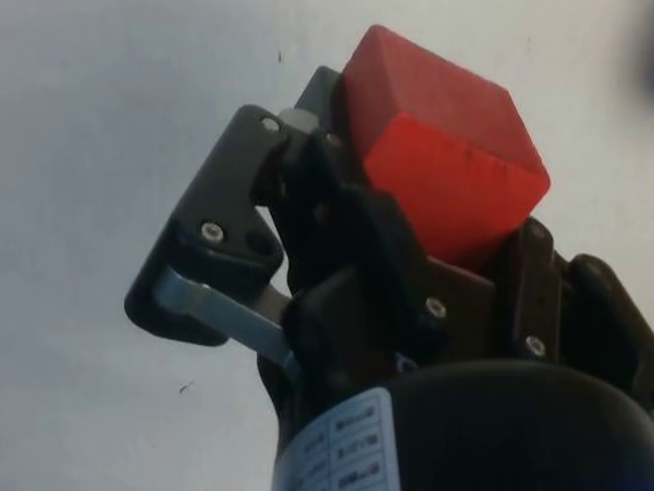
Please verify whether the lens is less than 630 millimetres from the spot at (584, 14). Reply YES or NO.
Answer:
YES
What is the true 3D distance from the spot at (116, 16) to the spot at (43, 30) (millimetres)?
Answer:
36 millimetres
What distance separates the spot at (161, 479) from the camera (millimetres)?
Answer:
617 millimetres
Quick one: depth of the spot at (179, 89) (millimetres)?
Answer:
418 millimetres
